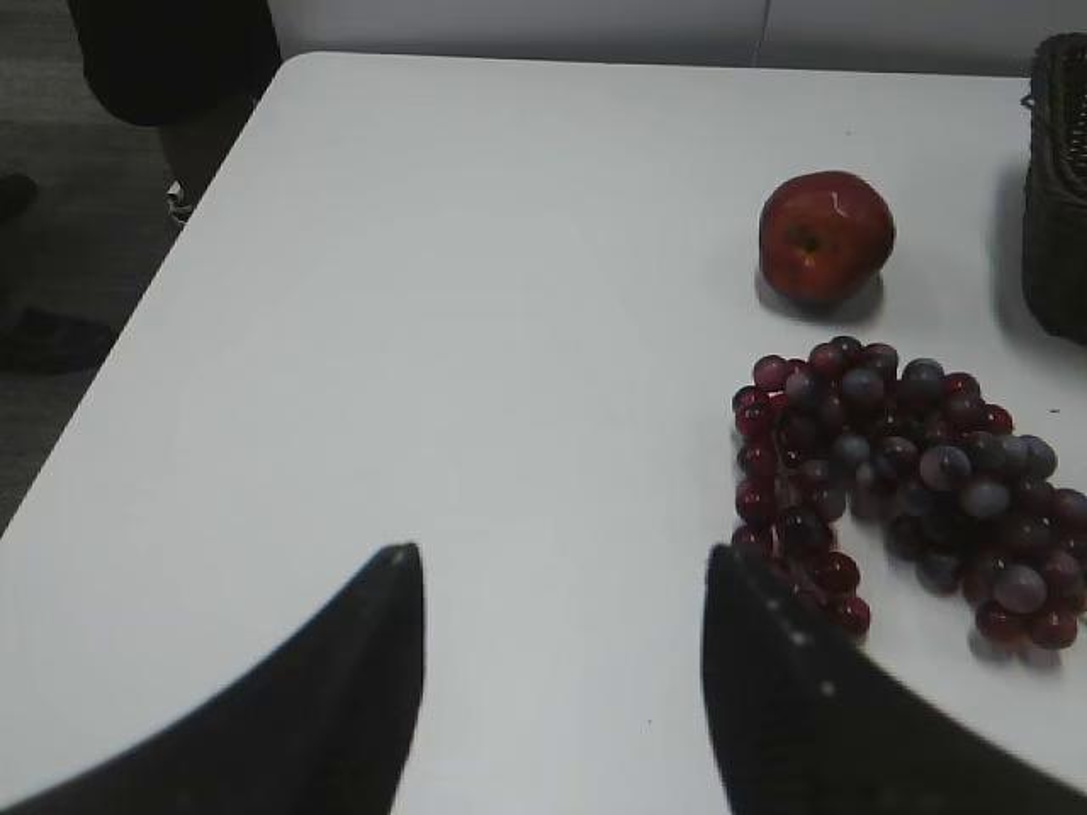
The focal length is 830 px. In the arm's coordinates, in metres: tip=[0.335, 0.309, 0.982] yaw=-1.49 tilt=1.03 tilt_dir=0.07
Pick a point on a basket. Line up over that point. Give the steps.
Basket: at (1055, 221)
Where the gripper would land: below the image
Error right in the image: about 0.251 m
Error up in the image: about 0.279 m
Image right, in the arm's axes = (cos(yaw), sin(yaw)) = (cos(-1.49), sin(-1.49)) = (0.081, -0.997)
Image up, in the arm's axes = (-sin(yaw), cos(yaw)) = (0.997, 0.081)
Move = error right * image right + error up * image up = 0.251 * (0.081, -0.997) + 0.279 * (0.997, 0.081) = (0.298, -0.228) m
Target = tip + move = (0.335, 0.309) + (0.298, -0.228) = (0.633, 0.081) m
Length of the move = sqrt(0.298^2 + (-0.228)^2) = 0.375 m
Lined up already (within 0.02 m)? 0.375 >= 0.02, so no
